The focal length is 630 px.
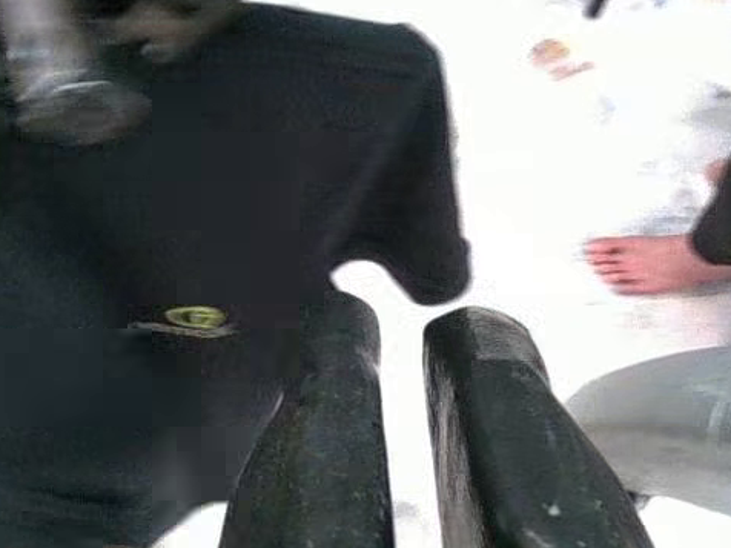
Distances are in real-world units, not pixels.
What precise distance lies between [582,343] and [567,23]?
57.8 cm

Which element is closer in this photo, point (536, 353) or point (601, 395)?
point (536, 353)

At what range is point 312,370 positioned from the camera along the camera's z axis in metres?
0.07

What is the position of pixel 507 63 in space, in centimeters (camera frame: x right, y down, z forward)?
(23.6, -35.0, 105.8)

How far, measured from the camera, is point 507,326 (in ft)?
0.28

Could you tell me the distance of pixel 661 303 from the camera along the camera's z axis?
89.2 cm

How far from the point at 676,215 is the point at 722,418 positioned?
2.391 ft

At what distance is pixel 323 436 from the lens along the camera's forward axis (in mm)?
62

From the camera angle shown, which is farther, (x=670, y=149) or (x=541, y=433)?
(x=670, y=149)

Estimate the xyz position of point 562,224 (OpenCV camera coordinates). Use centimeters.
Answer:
(29.4, -7.2, 93.8)

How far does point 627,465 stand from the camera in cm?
36.7

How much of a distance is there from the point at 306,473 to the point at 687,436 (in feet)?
1.04

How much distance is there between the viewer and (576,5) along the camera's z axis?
3.666 ft

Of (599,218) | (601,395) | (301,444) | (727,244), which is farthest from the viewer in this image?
(599,218)

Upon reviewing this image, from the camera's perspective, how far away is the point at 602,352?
0.86m

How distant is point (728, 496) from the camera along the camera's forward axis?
1.016ft

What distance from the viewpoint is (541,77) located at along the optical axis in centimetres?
104.9

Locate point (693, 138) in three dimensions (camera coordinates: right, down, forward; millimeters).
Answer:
(520, -213, 1005)

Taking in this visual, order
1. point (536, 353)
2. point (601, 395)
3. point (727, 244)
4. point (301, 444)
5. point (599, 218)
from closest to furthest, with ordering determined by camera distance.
1. point (301, 444)
2. point (536, 353)
3. point (601, 395)
4. point (727, 244)
5. point (599, 218)

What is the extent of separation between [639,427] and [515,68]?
831 mm

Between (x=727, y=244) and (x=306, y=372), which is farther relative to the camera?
(x=727, y=244)

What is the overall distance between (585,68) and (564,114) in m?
0.11

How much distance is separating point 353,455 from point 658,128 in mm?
1089
